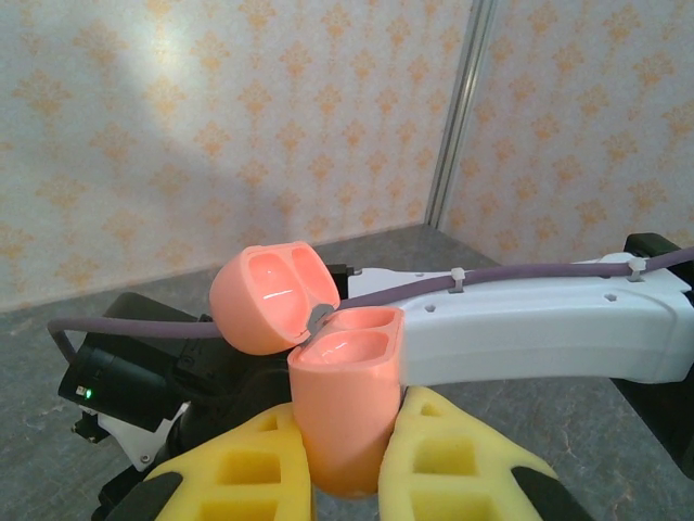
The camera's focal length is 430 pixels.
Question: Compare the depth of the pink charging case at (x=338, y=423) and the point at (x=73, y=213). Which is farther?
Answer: point at (x=73, y=213)

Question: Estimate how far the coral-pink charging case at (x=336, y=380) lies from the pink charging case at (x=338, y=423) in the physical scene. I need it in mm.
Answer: 8

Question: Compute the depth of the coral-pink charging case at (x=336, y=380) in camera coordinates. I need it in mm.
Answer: 71

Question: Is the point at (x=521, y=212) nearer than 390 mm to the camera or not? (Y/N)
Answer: N

